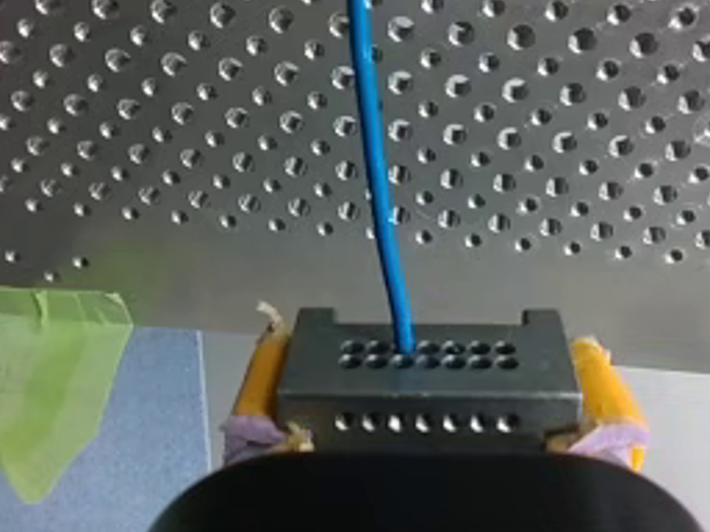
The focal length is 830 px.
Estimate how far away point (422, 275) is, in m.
0.352
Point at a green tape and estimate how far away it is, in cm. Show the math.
Location: (29, 414)
Opposite edges: (20, 498), (55, 291)
Apparent size = sqrt((55 - 20)^2 + (498 - 291)^2) = 210 px
Actual size: about 9.1 cm
Distance = focal length * actual size / apparent size = 830 * 9.1 / 210 = 36.0 cm
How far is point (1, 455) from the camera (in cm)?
35.4
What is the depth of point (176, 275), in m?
0.365
